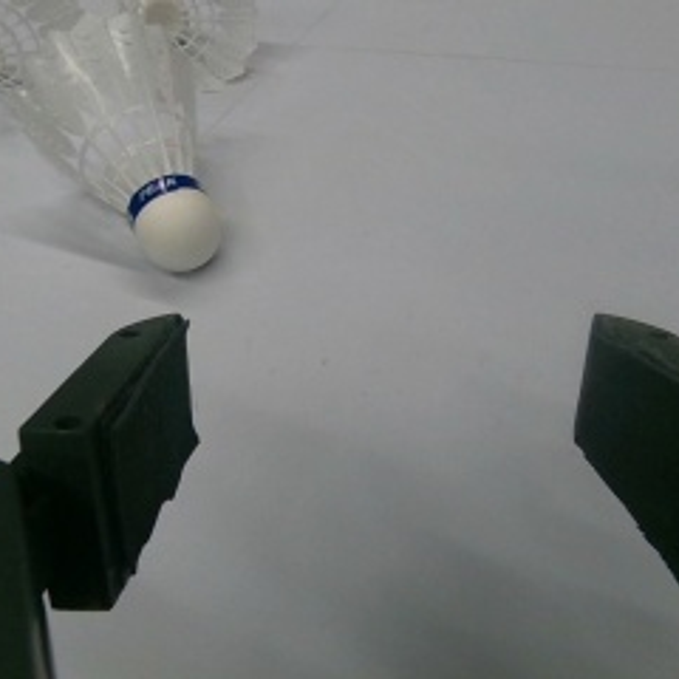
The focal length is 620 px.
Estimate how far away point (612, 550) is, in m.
0.121
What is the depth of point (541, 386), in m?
0.149
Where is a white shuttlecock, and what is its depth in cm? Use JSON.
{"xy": [83, 69], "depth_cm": 18.6}
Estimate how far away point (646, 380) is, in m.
0.082
